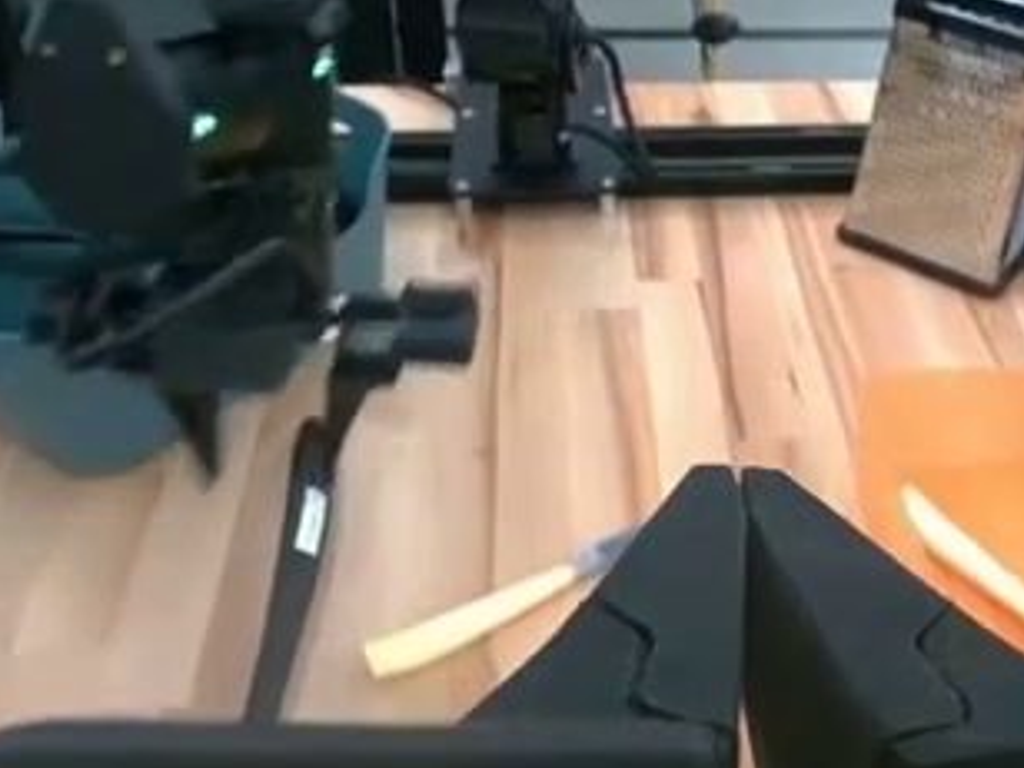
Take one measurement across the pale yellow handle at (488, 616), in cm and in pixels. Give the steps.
Real span ≈ 10.8 cm
Edge pixels: (371, 664), (577, 580)
Span in the image = √((577 - 371)² + (664 - 580)²) = 222 px
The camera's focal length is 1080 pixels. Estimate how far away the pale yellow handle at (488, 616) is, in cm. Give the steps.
Depth = focal length × real span / span in the image = 1080 × 10.8 / 222 = 52.5 cm
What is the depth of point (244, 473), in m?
0.607
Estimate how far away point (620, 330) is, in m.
0.712
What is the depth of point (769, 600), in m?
0.084
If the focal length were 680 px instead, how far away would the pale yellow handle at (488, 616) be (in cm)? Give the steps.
Depth = focal length × real span / span in the image = 680 × 10.8 / 222 = 33.1 cm
